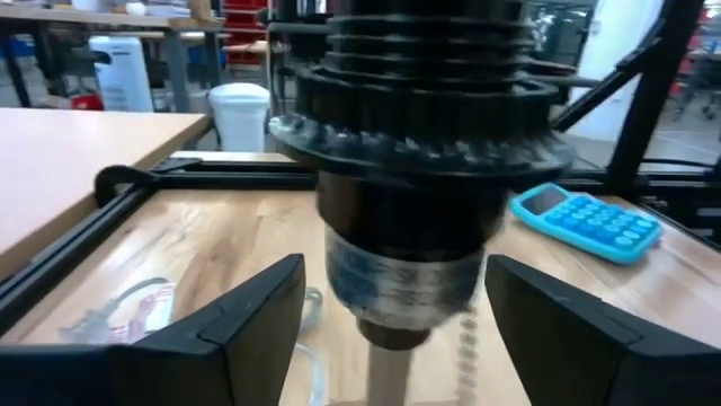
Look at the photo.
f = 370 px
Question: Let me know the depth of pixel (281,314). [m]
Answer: 0.083 metres

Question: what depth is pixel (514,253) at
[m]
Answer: 0.419 metres

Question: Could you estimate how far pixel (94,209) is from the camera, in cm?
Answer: 47.7 centimetres

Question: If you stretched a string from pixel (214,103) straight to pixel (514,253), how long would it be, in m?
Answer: 2.167 metres

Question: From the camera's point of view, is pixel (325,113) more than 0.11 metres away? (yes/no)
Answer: no

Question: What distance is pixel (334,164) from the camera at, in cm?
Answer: 6.4 centimetres

